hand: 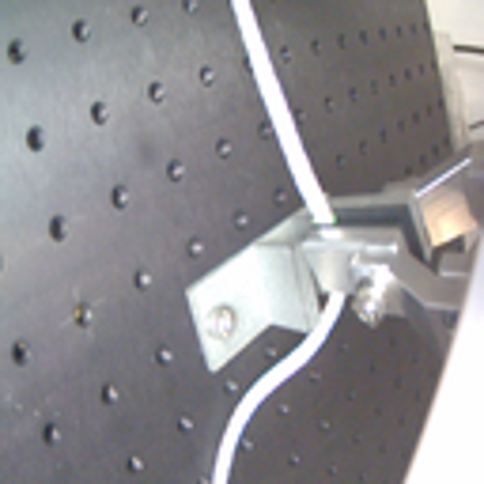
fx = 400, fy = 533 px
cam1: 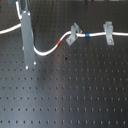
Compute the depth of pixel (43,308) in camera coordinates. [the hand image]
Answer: 12.6 cm
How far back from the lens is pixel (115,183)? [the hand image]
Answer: 14.1 cm
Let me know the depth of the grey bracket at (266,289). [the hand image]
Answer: 17.6 cm
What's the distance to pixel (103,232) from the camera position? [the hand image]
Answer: 13.9 cm
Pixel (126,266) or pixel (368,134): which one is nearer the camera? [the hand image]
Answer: Pixel (126,266)
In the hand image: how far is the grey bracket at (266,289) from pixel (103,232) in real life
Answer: 7.3 cm
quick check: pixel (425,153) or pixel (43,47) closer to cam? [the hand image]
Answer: Pixel (43,47)
